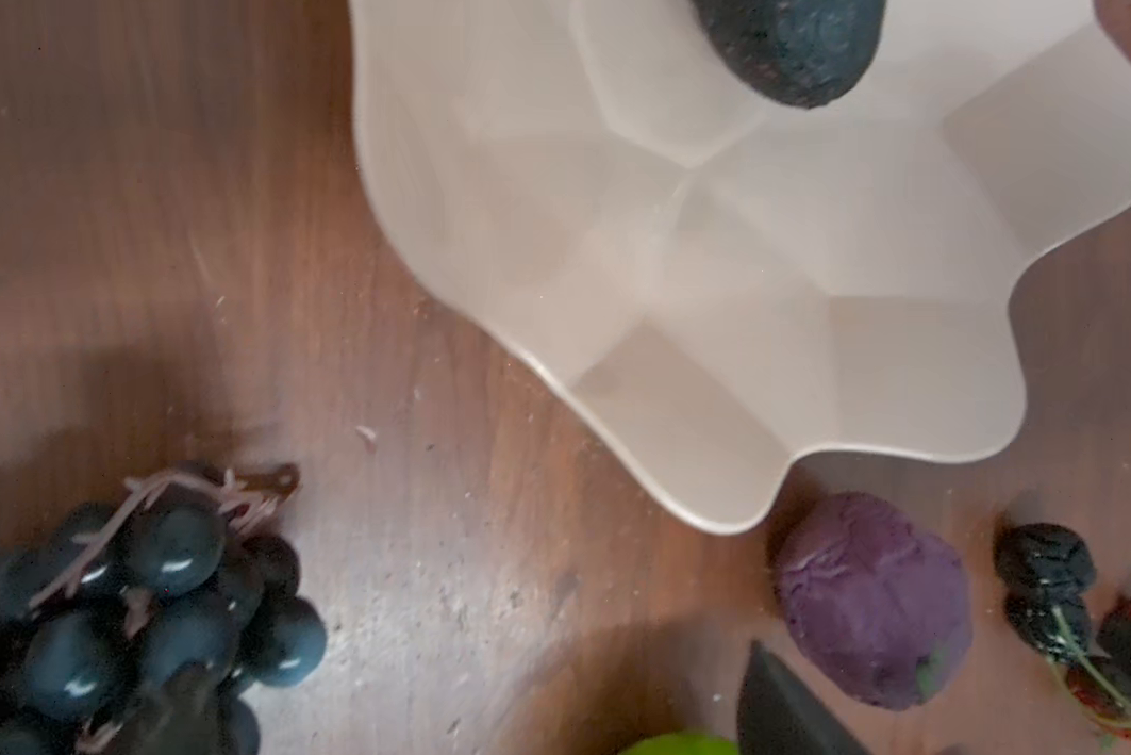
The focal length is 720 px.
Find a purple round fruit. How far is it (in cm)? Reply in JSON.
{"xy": [871, 581], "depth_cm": 23.1}
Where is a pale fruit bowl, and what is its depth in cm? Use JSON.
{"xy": [750, 271], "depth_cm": 21.2}
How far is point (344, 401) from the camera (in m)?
0.197
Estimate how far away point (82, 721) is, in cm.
13.3
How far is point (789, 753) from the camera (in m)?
0.077
